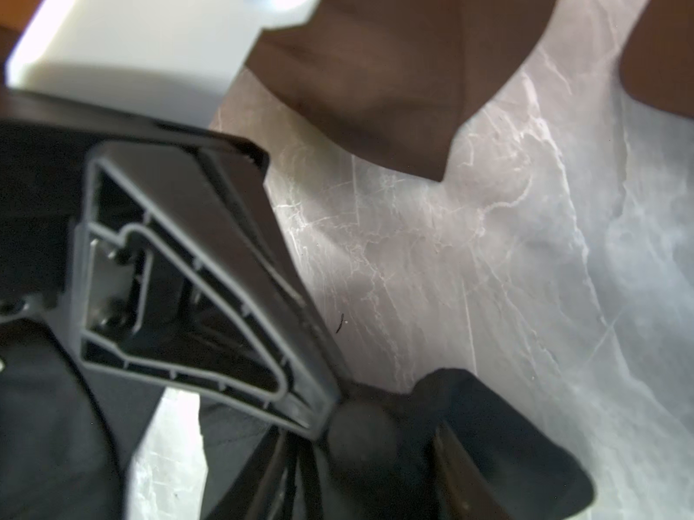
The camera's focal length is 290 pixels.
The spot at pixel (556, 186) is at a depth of 179mm.
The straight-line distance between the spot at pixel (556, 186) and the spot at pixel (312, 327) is 184mm.
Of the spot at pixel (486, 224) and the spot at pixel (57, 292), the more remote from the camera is the spot at pixel (486, 224).
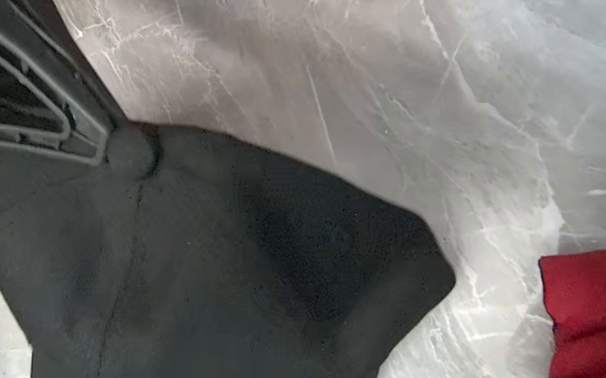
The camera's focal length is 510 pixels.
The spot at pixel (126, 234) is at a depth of 171mm.
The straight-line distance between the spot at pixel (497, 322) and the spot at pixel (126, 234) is 175mm.
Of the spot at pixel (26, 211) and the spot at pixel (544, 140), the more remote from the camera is the spot at pixel (544, 140).
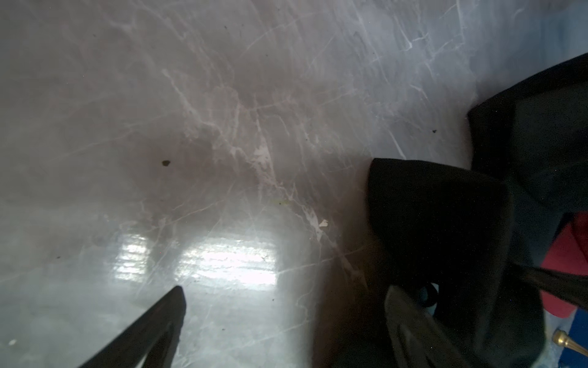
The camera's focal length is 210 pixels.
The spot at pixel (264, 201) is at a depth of 141mm.
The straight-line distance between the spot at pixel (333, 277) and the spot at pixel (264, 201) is 90mm.
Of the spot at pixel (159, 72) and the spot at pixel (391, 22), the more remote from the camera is the spot at pixel (391, 22).
